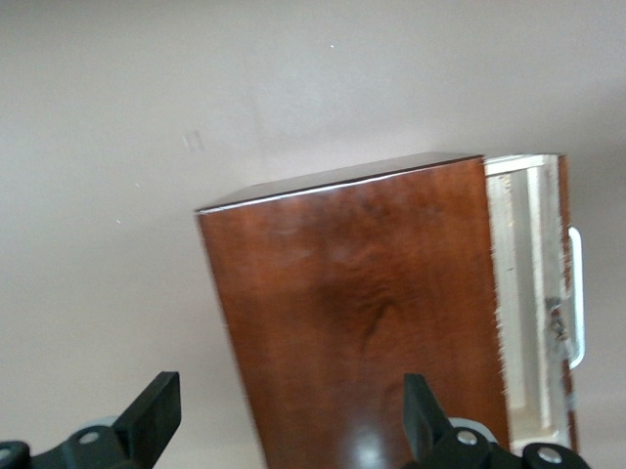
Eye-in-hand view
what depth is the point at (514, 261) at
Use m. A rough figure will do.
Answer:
0.40m
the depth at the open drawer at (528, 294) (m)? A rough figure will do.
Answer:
0.40m
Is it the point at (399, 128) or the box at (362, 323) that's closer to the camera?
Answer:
the box at (362, 323)
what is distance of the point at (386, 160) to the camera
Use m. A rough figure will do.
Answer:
0.49m
